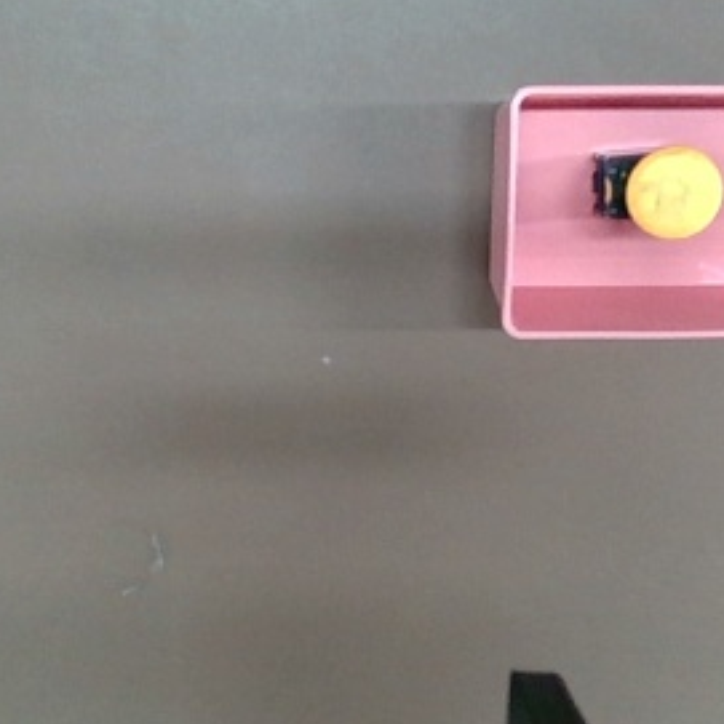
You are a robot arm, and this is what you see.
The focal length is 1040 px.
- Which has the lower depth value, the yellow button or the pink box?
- Looking at the yellow button and the pink box, the camera sits closer to the yellow button.
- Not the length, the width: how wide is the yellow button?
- Measured across, the yellow button comes to 0.039 m.
